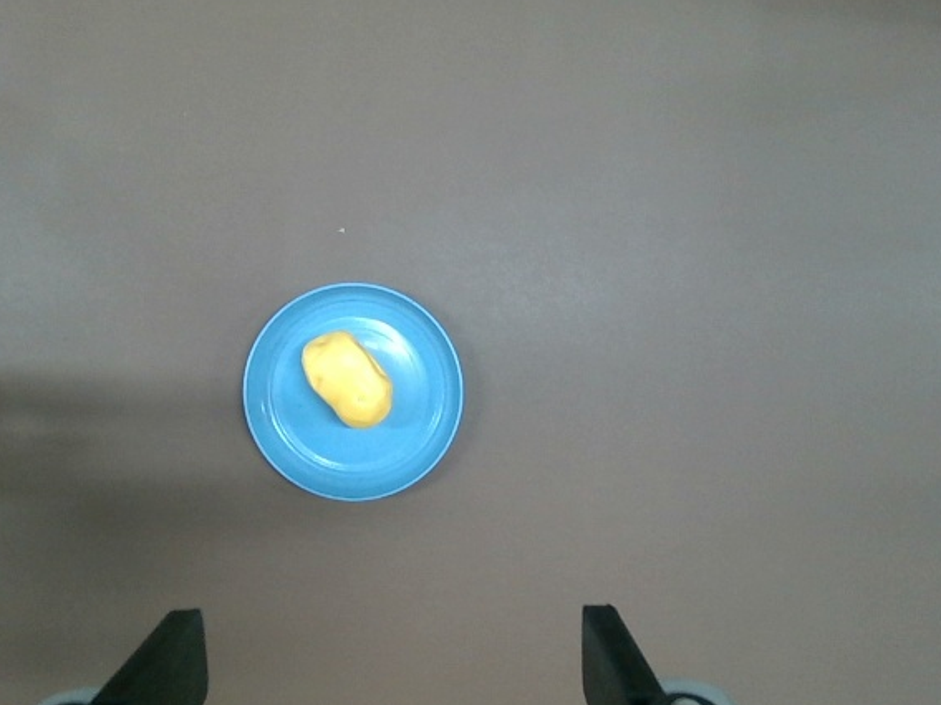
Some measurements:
Q: If a conveyor moved the potato sideways until it reached the gripper, would it carry the potato right or left in the camera image? Answer in JSON.
A: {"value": "right"}
Q: When the gripper slides sideways to push the potato, which side of the gripper leads, left or right, from the camera's view? Answer in JSON.
A: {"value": "left"}
